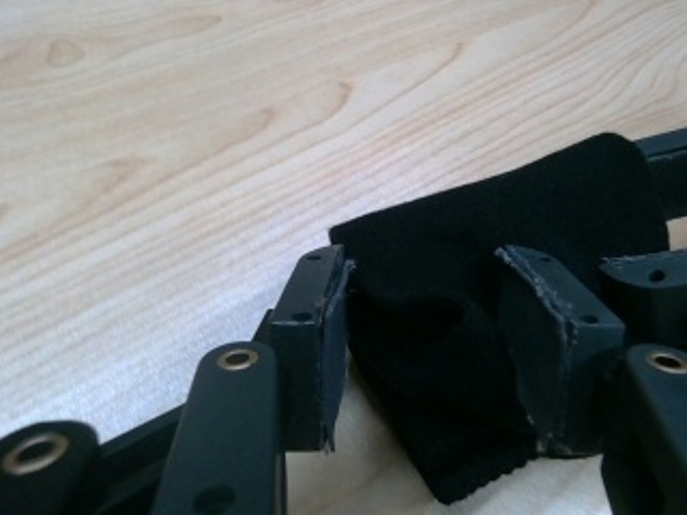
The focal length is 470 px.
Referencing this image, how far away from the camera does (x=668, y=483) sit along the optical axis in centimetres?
4.8

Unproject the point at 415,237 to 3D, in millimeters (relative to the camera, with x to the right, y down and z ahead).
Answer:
(16, -4, 101)

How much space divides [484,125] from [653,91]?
3.91 inches

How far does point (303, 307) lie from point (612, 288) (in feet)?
0.18

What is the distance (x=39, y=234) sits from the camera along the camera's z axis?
12.8cm

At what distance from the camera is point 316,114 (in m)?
0.17

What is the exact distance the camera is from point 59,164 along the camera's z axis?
14.1 centimetres

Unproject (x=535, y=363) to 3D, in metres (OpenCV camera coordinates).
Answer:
(0.033, 0.018, 0.077)

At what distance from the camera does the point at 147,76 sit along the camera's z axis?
0.547 ft

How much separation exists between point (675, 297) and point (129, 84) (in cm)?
17.0

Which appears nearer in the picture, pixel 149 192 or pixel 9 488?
pixel 9 488

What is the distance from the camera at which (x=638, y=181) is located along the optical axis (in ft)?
0.33

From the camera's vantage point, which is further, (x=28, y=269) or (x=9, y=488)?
(x=28, y=269)

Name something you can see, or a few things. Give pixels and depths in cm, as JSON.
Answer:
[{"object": "soft black cloth", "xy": [537, 202], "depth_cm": 9.6}]

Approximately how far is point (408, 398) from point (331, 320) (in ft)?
0.10

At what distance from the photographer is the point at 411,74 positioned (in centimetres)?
18.8

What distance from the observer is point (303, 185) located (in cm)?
14.8

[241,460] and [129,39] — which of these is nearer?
[241,460]
